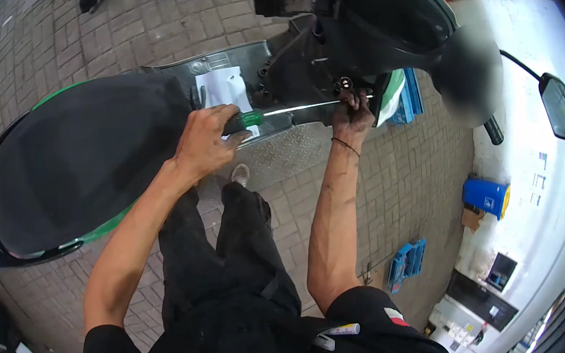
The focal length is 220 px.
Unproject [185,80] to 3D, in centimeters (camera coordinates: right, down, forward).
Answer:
(-35.7, -36.4, 71.7)

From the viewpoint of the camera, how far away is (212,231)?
53.09 inches

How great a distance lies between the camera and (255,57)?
2.728 feet

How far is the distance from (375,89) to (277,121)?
536 mm

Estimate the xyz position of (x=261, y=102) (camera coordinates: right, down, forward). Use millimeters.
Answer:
(-83, -298, 845)

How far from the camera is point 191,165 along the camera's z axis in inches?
11.70

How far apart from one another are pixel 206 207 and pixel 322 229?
1.07 m

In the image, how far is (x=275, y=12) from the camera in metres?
0.25

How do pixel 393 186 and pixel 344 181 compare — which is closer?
pixel 344 181

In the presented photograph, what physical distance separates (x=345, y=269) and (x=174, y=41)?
130.8cm

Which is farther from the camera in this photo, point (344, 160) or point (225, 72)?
point (225, 72)

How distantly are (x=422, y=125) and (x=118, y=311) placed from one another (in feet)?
8.18

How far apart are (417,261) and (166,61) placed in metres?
3.19

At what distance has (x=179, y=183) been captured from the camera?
285 mm

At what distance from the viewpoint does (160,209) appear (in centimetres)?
26.5

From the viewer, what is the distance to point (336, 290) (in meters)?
0.31

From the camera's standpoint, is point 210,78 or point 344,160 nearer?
point 344,160

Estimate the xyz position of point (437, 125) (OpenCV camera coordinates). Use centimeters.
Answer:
(181.6, -59.6, 204.8)

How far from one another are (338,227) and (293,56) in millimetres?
688

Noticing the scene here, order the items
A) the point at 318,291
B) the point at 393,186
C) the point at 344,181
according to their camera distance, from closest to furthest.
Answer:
the point at 318,291 < the point at 344,181 < the point at 393,186

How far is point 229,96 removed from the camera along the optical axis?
775 mm

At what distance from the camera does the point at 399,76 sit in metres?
0.46

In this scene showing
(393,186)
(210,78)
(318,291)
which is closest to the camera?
(318,291)
